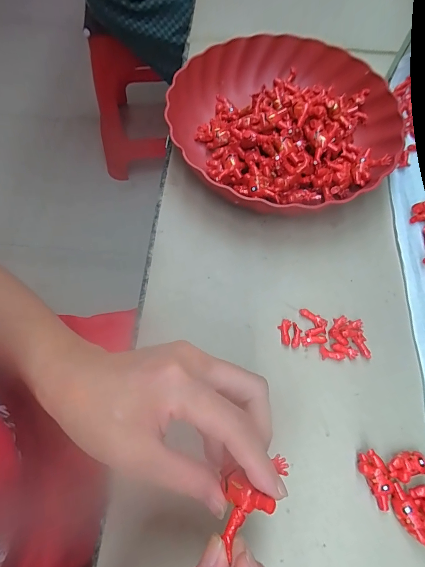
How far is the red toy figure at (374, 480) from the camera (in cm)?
25.5
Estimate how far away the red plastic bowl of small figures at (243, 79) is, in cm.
37.3
